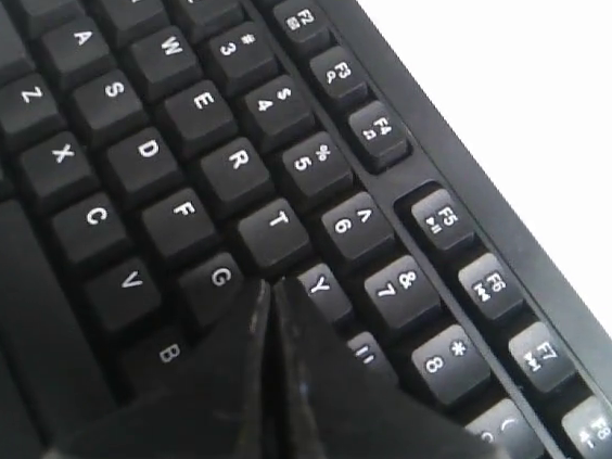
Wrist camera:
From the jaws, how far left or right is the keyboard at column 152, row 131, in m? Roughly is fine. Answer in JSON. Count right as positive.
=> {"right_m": -0.03}
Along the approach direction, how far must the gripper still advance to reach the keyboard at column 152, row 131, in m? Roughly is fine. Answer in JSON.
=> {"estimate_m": 0.03}
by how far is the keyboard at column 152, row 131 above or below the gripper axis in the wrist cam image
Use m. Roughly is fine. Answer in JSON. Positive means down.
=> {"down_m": -0.04}
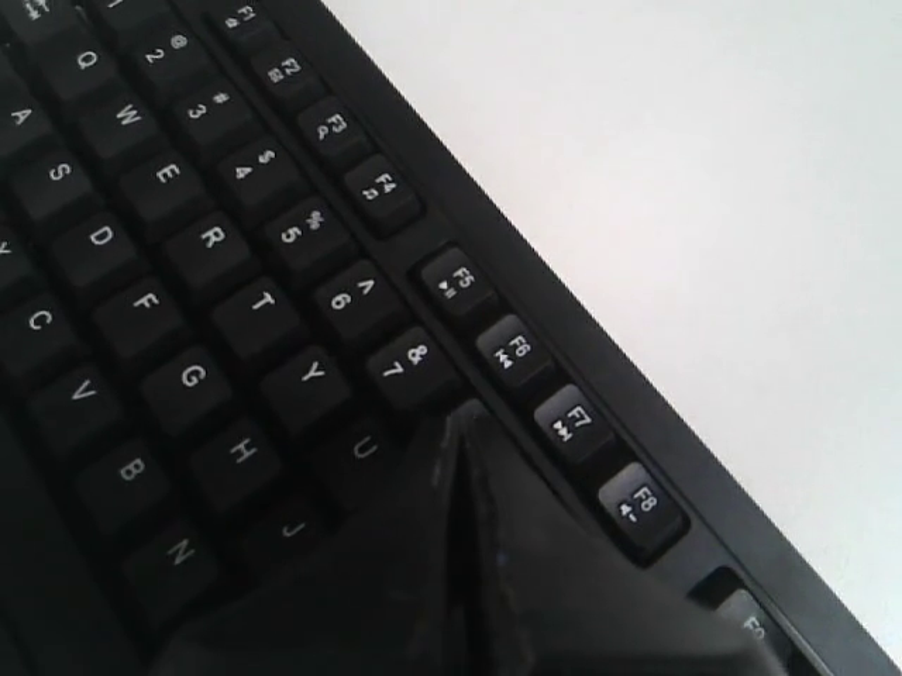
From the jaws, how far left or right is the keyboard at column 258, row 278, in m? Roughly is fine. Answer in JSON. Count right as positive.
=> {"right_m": -0.04}
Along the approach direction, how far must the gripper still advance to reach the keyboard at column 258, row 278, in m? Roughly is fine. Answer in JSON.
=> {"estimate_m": 0.04}
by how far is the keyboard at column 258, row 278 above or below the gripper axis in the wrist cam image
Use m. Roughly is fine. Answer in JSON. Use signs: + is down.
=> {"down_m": -0.03}
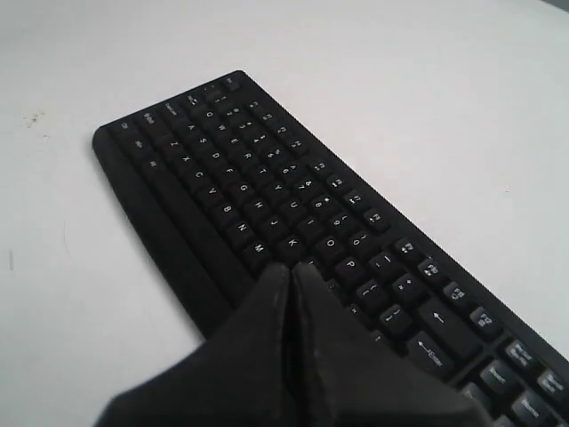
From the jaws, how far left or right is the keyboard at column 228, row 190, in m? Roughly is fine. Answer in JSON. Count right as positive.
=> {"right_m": -0.04}
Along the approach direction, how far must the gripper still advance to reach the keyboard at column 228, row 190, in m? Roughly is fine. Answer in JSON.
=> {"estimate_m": 0.18}
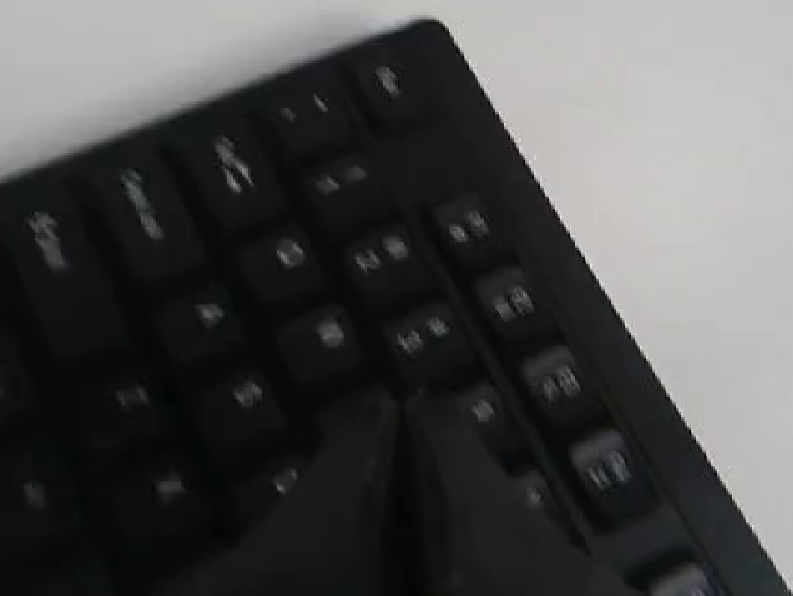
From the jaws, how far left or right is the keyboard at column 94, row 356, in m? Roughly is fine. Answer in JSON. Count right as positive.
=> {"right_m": -0.06}
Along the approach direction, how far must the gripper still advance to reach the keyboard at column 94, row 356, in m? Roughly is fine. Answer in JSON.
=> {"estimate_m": 0.05}
